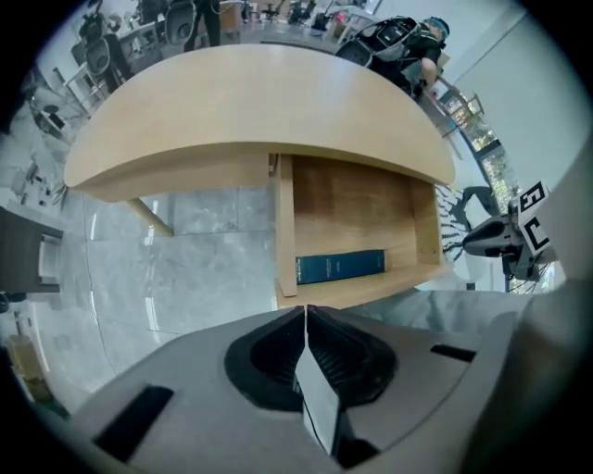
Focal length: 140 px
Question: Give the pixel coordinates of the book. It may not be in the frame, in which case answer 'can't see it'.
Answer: (338,267)

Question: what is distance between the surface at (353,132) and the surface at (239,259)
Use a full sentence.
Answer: distance from the surface at (353,132) to the surface at (239,259) is roughly 50.6 cm

